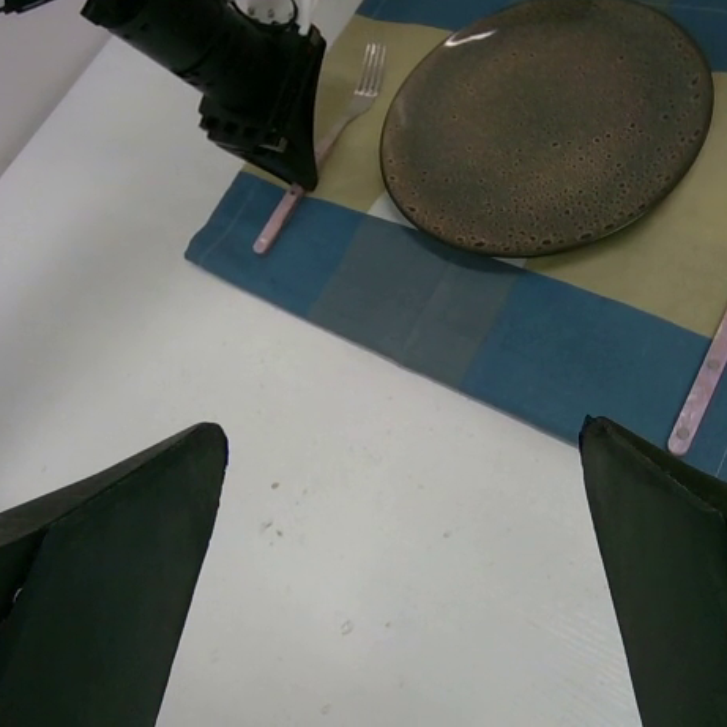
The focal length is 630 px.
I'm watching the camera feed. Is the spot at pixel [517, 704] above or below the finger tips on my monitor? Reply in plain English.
In the photo, the spot at pixel [517, 704] is below the finger tips.

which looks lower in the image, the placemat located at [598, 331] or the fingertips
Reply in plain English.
The fingertips are lower in the image.

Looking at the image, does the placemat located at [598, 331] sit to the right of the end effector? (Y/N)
Y.

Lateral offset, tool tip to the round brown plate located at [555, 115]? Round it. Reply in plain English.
11 centimetres right, more or less.

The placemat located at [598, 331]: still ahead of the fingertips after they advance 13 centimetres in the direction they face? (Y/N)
Y.

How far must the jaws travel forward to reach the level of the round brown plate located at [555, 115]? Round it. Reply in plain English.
Around 35 centimetres forward.

